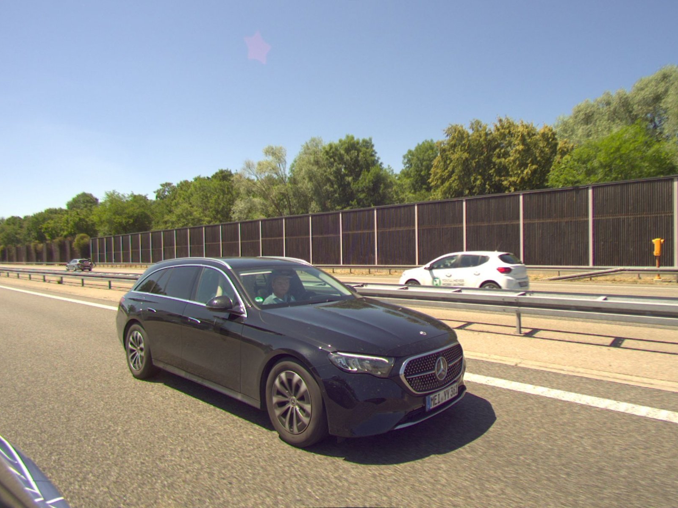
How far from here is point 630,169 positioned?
2396 centimetres

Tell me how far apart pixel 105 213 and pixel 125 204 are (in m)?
3.57

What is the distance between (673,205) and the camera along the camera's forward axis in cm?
2129

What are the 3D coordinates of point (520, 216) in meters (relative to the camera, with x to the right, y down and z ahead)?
(11.63, -2.31, 26.66)

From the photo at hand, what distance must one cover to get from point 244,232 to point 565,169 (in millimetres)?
33061

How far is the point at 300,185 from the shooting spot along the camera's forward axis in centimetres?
6067

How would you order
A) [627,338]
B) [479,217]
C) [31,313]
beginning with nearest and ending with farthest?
[627,338] → [31,313] → [479,217]

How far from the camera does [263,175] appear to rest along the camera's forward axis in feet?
185

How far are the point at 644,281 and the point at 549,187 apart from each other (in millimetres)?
17969

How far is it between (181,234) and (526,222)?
152 ft

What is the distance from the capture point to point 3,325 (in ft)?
32.5

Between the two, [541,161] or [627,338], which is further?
[541,161]

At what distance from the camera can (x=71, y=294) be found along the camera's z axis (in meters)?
18.4

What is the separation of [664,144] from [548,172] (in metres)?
6.85

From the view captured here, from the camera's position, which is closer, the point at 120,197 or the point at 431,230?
the point at 431,230

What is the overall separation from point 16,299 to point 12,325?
8698mm

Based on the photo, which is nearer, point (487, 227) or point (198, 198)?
point (487, 227)

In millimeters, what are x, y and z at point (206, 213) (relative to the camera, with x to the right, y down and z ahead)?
(-22071, -6584, 71613)

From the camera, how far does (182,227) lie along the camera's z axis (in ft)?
212

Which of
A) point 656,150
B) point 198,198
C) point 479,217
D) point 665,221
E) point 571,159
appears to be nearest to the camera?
point 665,221

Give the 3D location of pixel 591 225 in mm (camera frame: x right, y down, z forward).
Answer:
(14669, -1597, 23950)

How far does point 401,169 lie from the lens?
77.4 meters

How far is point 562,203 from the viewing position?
82.1ft
